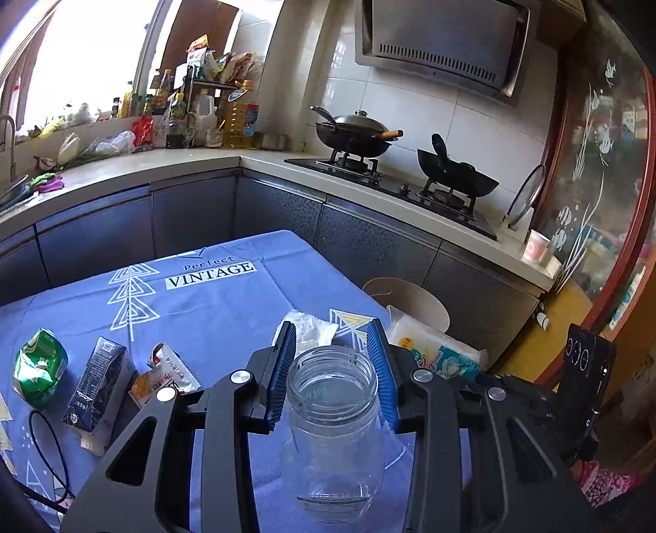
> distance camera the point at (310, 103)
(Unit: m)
1.14 meters
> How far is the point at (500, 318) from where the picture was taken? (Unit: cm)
64 centimeters
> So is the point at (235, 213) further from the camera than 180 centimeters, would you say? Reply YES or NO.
NO
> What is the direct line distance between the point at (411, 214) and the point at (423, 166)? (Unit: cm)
26 centimeters
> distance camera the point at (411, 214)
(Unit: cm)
65 centimeters
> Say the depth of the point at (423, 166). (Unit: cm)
78 centimeters
